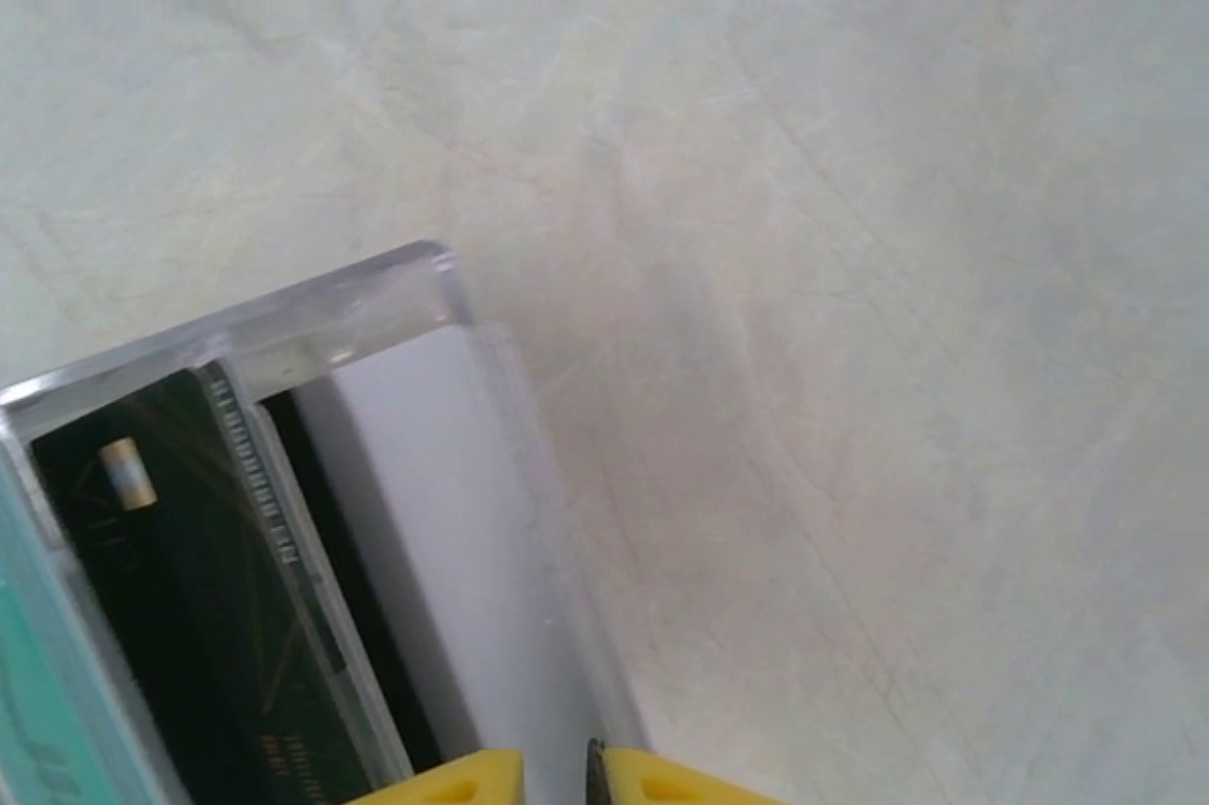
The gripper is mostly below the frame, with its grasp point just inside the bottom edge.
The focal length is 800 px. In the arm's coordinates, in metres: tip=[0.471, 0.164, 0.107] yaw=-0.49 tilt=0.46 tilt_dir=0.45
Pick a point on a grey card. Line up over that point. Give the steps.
Grey card: at (448, 551)
Going straight down, the gripper lands at: (506, 704)
Offset right in the image ≈ -0.008 m
Offset up in the image ≈ 0.024 m
Image right, in the arm's axes = (cos(yaw), sin(yaw)) = (cos(-0.49), sin(-0.49)) = (0.882, -0.471)
Image up, in the arm's axes = (-sin(yaw), cos(yaw)) = (0.471, 0.882)
Move = offset right × image right + offset up × image up = -0.008 × (0.882, -0.471) + 0.024 × (0.471, 0.882) = (0.004, 0.025) m
Goal = tip + move = (0.471, 0.164) + (0.004, 0.025) = (0.475, 0.189) m
Distance to move = √(0.004² + 0.025²) = 0.025 m
Lined up before the move (within 0.02 m)? 0.025 ≥ 0.02, so no
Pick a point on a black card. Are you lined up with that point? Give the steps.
Black card: at (196, 612)
Going straight down, the gripper lands at: (506, 704)
Offset right in the image ≈ -0.045 m
Offset up in the image ≈ 0.014 m
Image right, in the arm's axes = (cos(yaw), sin(yaw)) = (cos(-0.49), sin(-0.49)) = (0.882, -0.471)
Image up, in the arm's axes = (-sin(yaw), cos(yaw)) = (0.471, 0.882)
Move = offset right × image right + offset up × image up = -0.045 × (0.882, -0.471) + 0.014 × (0.471, 0.882) = (-0.033, 0.034) m
Goal = tip + move = (0.471, 0.164) + (-0.033, 0.034) = (0.438, 0.198) m
Distance to move = √((-0.033)² + 0.034²) = 0.047 m
Lined up (within 0.02 m)? 0.047 ≥ 0.02, so no
